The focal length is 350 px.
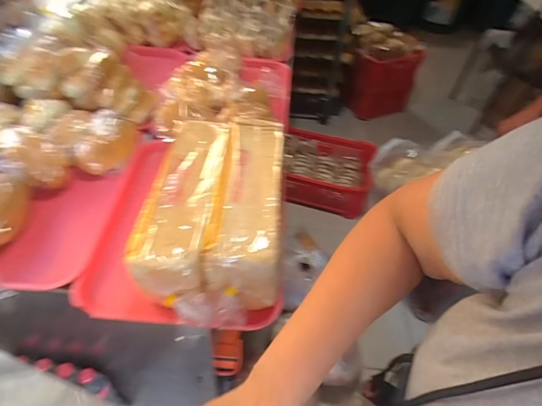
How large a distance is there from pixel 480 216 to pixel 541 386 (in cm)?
9.8

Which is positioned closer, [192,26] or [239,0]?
[192,26]

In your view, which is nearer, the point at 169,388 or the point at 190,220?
the point at 190,220

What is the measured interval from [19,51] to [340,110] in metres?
1.62

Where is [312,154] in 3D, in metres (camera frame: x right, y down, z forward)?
(0.196, -0.233, 1.728)

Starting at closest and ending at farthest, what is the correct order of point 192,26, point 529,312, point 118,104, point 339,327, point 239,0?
point 529,312, point 339,327, point 118,104, point 192,26, point 239,0

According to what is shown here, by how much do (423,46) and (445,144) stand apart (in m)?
1.00

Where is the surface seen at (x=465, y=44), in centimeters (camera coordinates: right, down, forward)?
(116.0, -95.3, 226.3)

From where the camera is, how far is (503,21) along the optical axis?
2.19 metres

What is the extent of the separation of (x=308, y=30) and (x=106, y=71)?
4.022 feet

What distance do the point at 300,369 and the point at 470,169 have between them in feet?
0.68

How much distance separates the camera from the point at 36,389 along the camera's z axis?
0.34m

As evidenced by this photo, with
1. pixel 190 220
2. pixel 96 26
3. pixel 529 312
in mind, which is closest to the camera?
pixel 529 312

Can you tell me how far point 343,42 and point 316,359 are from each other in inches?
69.52

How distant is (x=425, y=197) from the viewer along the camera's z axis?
31.5 centimetres

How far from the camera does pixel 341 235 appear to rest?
152.3 centimetres

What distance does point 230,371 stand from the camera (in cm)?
99.3

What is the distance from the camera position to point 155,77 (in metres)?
1.06

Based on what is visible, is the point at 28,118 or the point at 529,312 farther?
the point at 28,118

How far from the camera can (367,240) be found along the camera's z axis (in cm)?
33.1

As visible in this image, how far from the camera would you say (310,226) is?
161.4 centimetres

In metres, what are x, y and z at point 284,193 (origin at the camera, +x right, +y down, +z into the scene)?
(0.057, -0.039, 1.580)

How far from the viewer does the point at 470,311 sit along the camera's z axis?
254 millimetres
